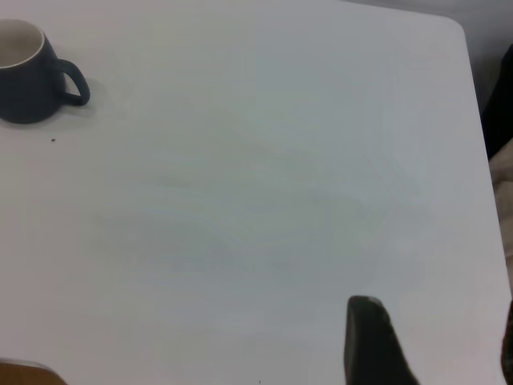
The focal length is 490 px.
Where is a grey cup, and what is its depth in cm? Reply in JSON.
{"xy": [28, 77], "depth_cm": 50.1}
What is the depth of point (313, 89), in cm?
63.7
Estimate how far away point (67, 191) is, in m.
0.53
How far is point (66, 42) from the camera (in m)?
0.63
